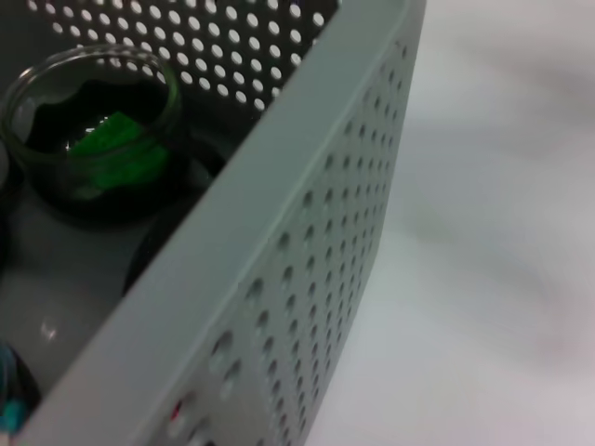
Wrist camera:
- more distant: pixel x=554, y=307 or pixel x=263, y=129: pixel x=554, y=307
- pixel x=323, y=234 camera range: 12.3 cm
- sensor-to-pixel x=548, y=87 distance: 30.8 cm
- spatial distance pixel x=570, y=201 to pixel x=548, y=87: 8.0 cm
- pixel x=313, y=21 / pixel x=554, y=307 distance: 14.6 cm
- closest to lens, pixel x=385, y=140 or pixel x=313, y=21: pixel x=385, y=140
